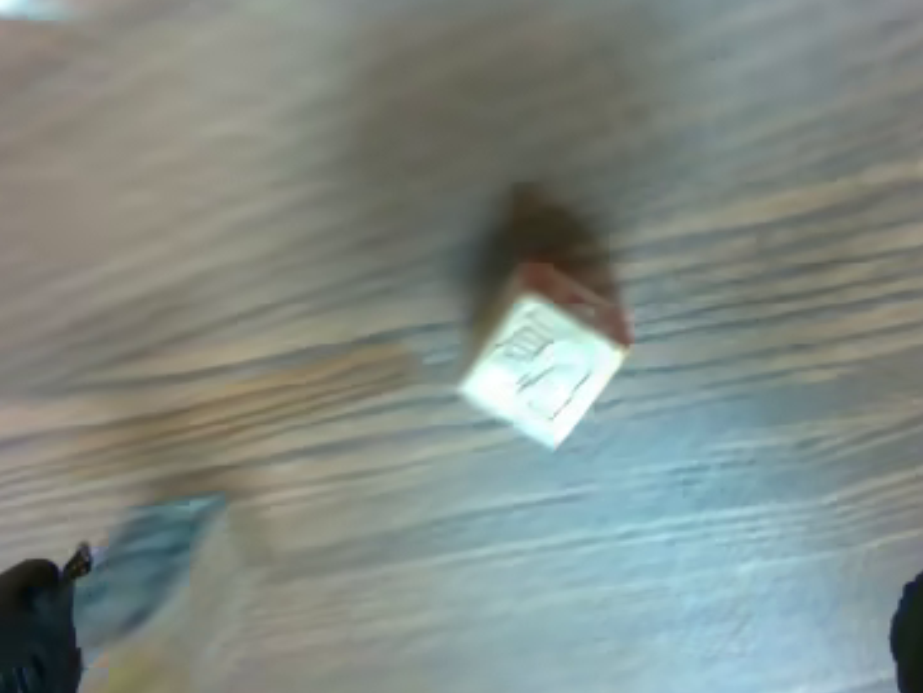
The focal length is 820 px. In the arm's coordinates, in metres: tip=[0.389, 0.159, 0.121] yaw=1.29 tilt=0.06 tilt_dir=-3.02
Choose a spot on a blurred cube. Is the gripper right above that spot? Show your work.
Blurred cube: pixel (547, 365)
Where the gripper would land: (518, 299)
Offset right in the picture ≈ 0.007 m
Offset up in the picture ≈ -0.016 m
Picture right, in the arm's axes = (cos(yaw), sin(yaw)) = (cos(1.29), sin(1.29)) = (0.277, 0.961)
Picture up, in the arm's axes = (-sin(yaw), cos(yaw)) = (-0.961, 0.277)
Move = offset right · picture right + offset up · picture up = 0.007 · (0.277, 0.961) + (-0.016) · (-0.961, 0.277) = (0.017, 0.002) m
Target = tip + move = (0.389, 0.159) + (0.017, 0.002) = (0.406, 0.161) m
Distance to move = √(0.017² + 0.002²) = 0.017 m
Lined up (within 0.02 m)? 0.017 < 0.02, so yes
